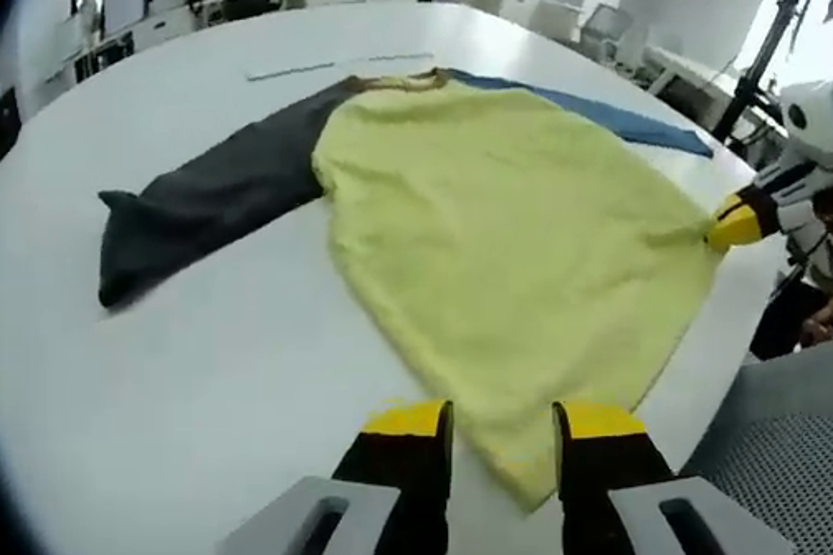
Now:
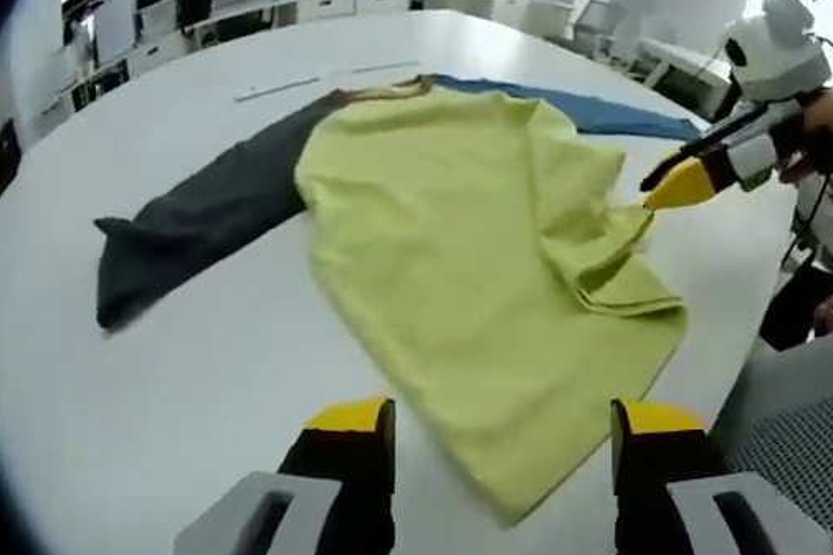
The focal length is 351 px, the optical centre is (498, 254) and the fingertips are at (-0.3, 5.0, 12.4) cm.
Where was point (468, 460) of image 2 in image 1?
[488, 448]
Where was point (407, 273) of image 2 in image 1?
[428, 265]
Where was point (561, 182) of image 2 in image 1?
[582, 186]
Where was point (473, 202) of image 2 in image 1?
[495, 199]
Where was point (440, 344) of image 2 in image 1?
[463, 336]
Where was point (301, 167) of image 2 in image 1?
[319, 151]
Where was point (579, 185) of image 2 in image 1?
[600, 191]
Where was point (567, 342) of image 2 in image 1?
[585, 341]
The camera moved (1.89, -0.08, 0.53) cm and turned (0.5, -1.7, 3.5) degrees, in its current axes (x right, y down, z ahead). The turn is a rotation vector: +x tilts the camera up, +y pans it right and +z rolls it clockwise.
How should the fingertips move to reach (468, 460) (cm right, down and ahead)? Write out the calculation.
Same point in image 1: (488, 448)
Lens distortion: too large to triangulate
Depth ≈ 13.2 cm
Right of the camera ≈ -1.3 cm
Down from the camera ≈ 8.9 cm
Offset = (right, down, depth) - fingertips = (-1.3, 8.9, 13.2) - (-0.3, 5.0, 12.4) = (-1.0, 3.9, 0.8) cm
Between the fingers? no
